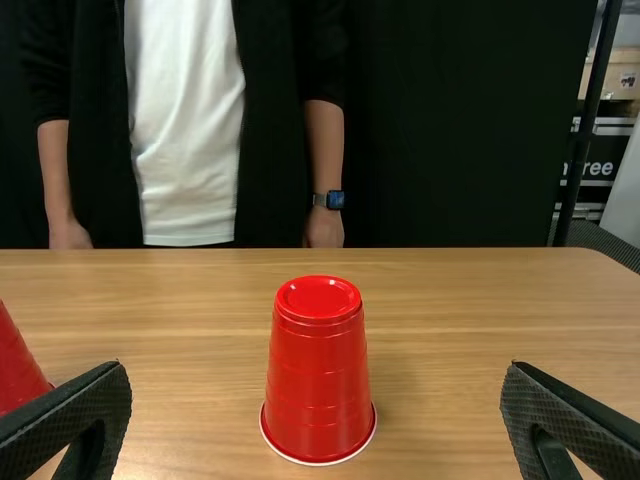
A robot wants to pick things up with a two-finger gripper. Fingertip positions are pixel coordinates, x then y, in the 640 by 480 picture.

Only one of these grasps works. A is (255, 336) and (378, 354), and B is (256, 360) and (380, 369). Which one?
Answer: A

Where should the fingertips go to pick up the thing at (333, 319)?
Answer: [[255, 339], [379, 339]]

